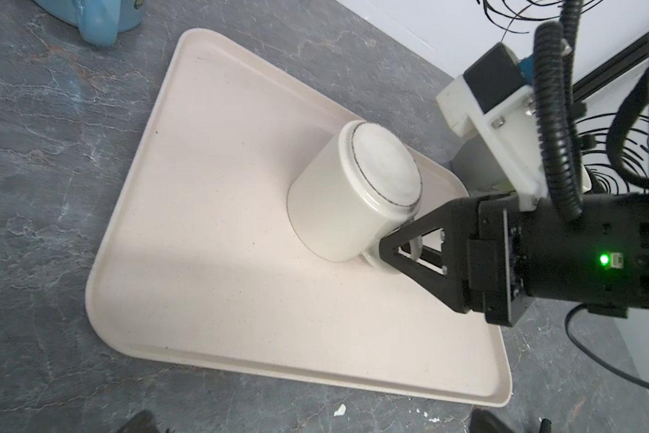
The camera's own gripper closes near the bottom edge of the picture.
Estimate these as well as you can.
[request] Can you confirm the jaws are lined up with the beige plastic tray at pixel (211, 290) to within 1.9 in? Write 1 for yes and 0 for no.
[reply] 0
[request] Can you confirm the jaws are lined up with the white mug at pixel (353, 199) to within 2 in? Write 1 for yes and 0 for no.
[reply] 1
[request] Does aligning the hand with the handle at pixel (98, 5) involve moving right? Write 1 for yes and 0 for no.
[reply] 0
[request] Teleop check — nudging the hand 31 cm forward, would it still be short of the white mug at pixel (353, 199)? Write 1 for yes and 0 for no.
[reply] 0
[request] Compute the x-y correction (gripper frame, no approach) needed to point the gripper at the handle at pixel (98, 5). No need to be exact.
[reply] You'd move 12 cm left and 11 cm up.
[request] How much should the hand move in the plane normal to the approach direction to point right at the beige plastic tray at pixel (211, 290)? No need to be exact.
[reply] Move 7 cm left and 4 cm down.
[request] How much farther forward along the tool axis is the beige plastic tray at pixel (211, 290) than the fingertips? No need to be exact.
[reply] Something like 12 cm.
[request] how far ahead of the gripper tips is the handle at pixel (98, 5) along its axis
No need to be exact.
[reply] 17 cm along the approach axis.
